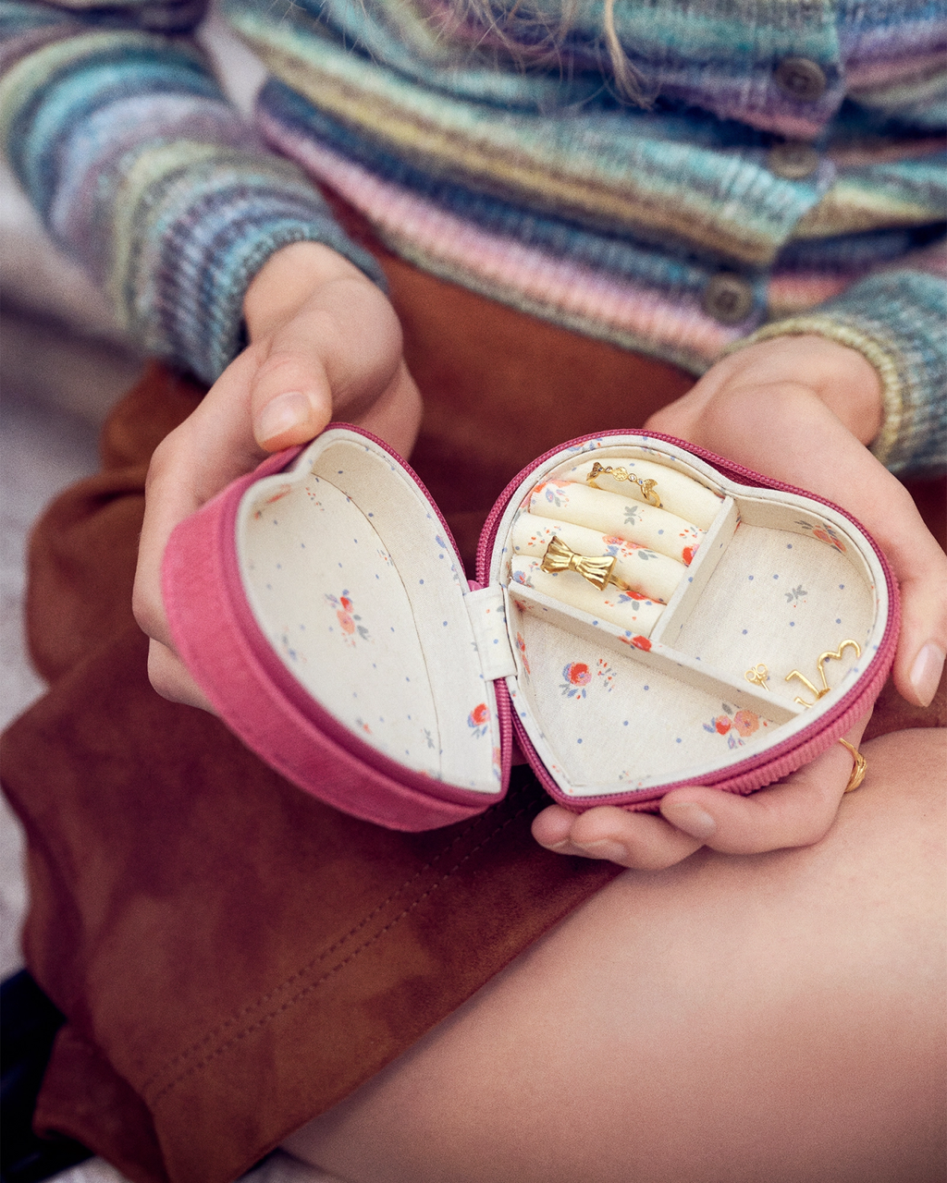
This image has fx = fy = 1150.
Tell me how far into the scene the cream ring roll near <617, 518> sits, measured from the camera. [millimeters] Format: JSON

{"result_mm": 272}

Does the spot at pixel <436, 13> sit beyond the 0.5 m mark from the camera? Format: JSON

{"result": false}

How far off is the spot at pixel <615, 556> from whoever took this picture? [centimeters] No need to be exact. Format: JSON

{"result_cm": 27}

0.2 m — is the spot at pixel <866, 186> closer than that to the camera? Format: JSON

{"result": false}

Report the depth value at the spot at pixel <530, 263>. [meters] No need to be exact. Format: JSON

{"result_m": 0.34}

